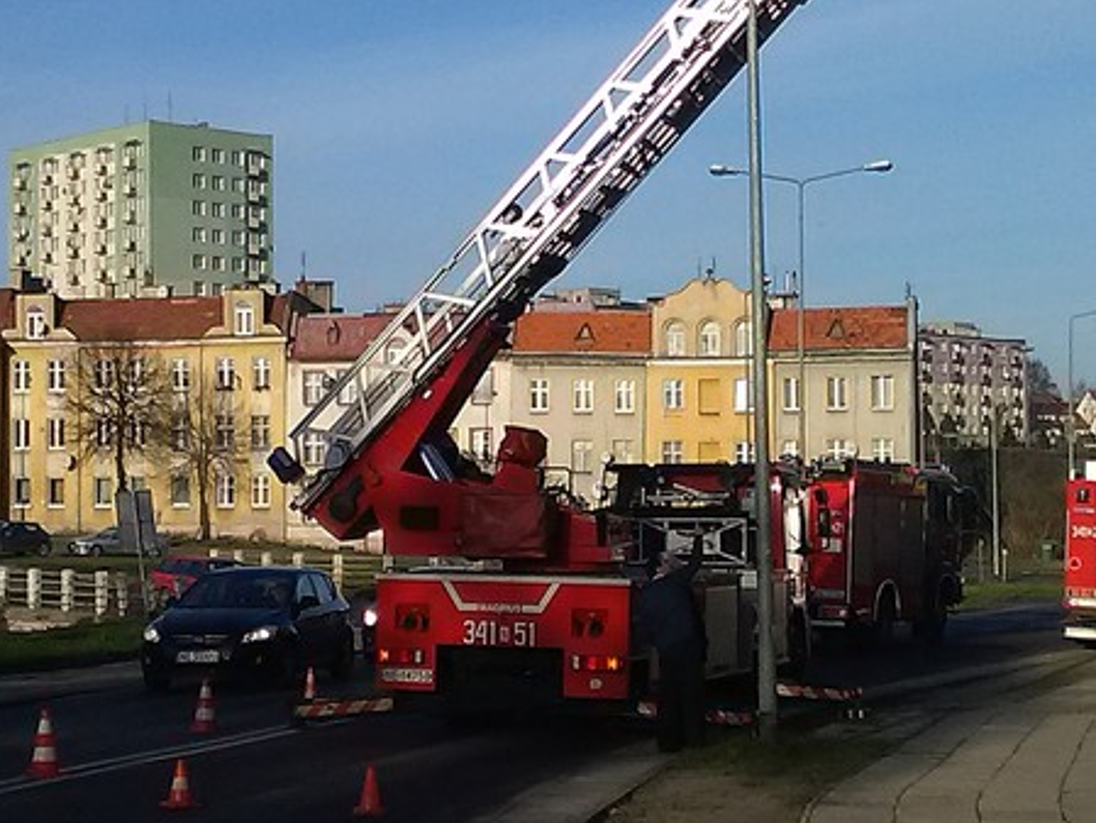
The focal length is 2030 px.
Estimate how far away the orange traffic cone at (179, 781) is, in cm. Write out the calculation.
Edges: (186, 759), (170, 811)
Real span ≈ 37.0 cm
Span in the image = sqrt((186 - 170)^2 + (811 - 759)^2) = 54 px
Distance from the camera = focal length * real span / span in the image = 2030 * 37.0 / 54 = 1390.9 cm
